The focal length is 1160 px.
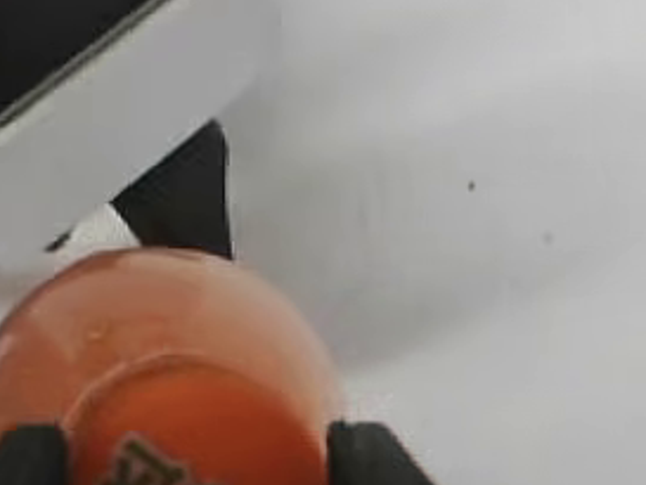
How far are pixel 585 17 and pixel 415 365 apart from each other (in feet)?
0.411

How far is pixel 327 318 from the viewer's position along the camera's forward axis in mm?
368

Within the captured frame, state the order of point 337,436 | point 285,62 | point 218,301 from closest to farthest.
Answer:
point 337,436 → point 218,301 → point 285,62

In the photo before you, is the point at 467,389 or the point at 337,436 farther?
the point at 467,389

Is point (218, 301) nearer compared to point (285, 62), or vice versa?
point (218, 301)

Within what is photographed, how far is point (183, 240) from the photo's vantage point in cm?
26.5

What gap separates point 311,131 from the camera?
370 mm

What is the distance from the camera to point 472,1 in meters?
0.382

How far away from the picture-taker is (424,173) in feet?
1.234

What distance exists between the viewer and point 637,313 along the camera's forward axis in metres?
0.387

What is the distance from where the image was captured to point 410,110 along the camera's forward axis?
14.81 inches

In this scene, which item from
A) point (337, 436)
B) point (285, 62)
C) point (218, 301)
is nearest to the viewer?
point (337, 436)

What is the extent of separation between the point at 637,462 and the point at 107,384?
300 mm

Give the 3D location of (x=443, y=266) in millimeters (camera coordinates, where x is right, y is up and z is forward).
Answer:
(38, -8, 376)

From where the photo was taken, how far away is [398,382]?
1.217 ft

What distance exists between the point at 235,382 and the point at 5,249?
0.064 m

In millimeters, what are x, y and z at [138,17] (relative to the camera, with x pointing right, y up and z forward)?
(-27, 32, 166)

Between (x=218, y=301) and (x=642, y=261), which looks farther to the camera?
(x=642, y=261)

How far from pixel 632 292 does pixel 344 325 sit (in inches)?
3.75

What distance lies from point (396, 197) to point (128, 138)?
209 millimetres

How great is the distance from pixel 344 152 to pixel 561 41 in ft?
0.262

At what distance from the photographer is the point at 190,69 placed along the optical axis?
0.174 metres

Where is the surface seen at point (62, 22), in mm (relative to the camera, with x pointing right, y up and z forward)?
(-38, 32, 166)
